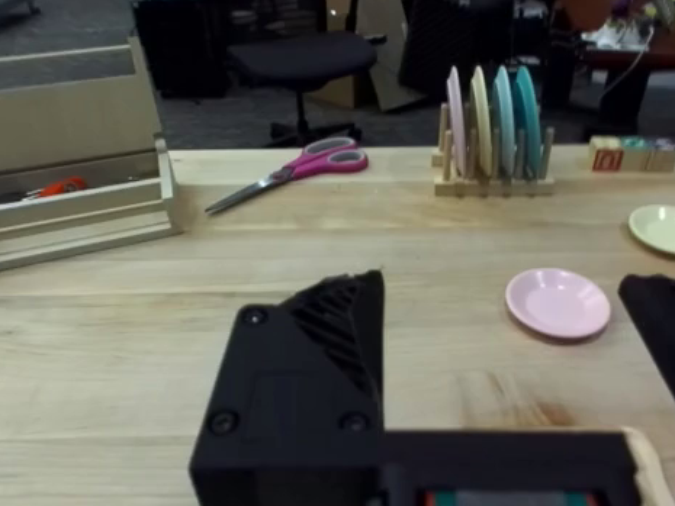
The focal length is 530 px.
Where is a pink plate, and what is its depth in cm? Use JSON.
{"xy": [555, 300], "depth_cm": 42.7}
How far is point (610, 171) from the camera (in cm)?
60.7
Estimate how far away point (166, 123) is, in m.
2.71
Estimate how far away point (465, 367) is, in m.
0.38
